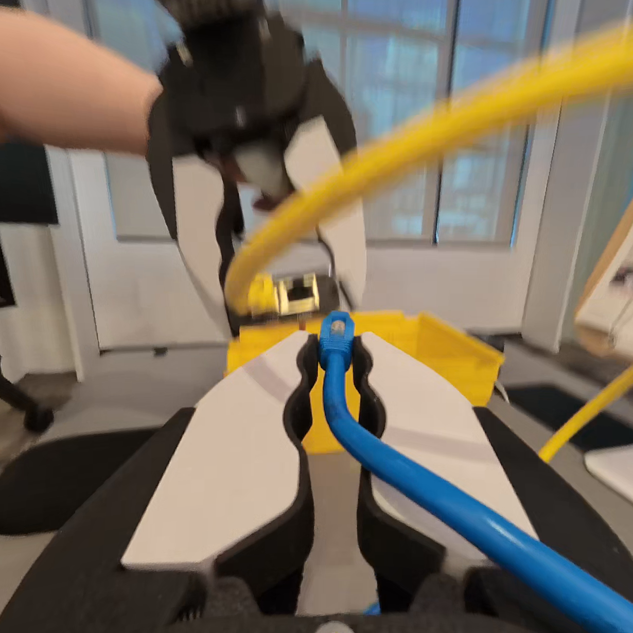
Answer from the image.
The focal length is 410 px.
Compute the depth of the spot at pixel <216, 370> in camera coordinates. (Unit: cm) 67
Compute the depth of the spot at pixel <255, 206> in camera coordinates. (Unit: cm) 28
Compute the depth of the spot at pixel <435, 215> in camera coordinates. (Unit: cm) 327
